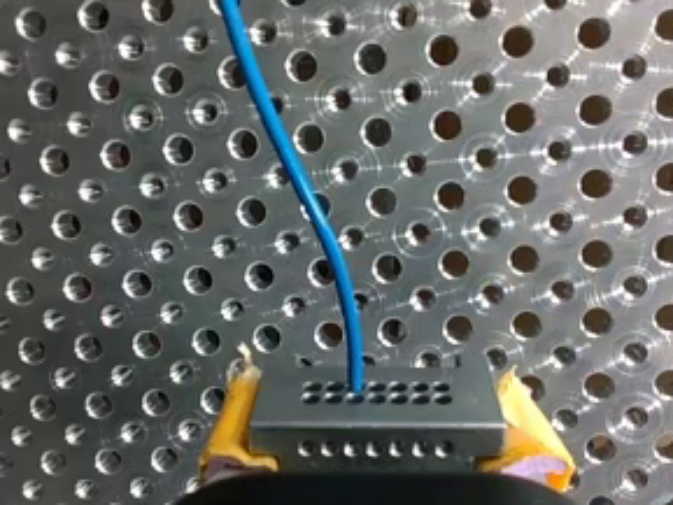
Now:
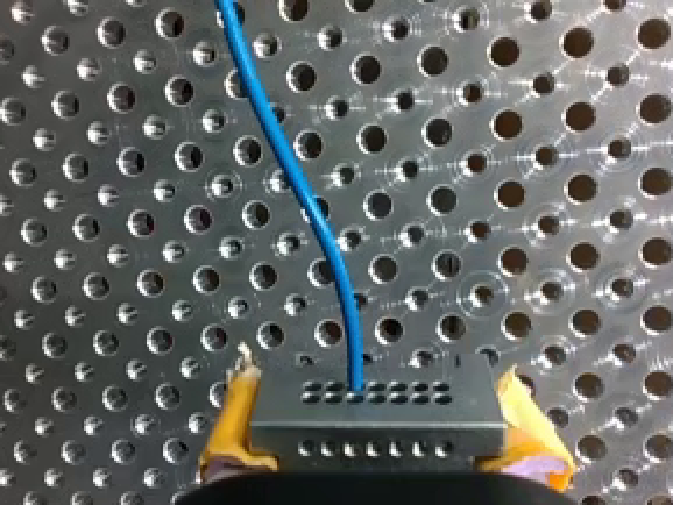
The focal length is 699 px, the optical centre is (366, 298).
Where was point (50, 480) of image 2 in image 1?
[28, 492]
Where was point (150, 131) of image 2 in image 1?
[136, 122]
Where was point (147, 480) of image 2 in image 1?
[135, 490]
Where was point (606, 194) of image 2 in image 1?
[620, 190]
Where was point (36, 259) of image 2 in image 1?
[10, 259]
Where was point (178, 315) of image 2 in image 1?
[167, 317]
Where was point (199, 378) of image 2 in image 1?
[189, 383]
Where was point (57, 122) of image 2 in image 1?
[33, 112]
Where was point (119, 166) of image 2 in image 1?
[103, 159]
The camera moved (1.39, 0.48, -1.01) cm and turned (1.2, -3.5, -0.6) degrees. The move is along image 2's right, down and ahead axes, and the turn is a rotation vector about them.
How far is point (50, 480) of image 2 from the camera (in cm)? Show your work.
Match in image 1: (28, 492)
Lens distortion: small
Corrected for the turn = (28, 492) rotated by (-1.2, 3.5, 0.6) degrees = (75, 499)
Shift in x = 75 - 50 = 25 px
Pixels from centre = 75 - 366 = -291 px
Depth = (focal length * move right - pixels from centre * move ahead) / shift = (699 * 1.39 - (-291) * (-1.01)) / 25 = (971.61 - 293.91) / 25 = 677.7 / 25 = 27.1 cm
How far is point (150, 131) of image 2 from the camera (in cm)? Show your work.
Match in image 1: (136, 122)
Lens distortion: small
Corrected for the turn = (136, 122) rotated by (-1.2, 3.5, 0.6) degrees = (185, 138)
Shift in x = 185 - 150 = 35 px
Pixels from centre = 185 - 366 = -181 px
Depth = (focal length * move right - pixels from centre * move ahead) / shift = (699 * 1.39 - (-181) * (-1.01)) / 35 = (971.61 - 182.81) / 35 = 788.8 / 35 = 22.5 cm
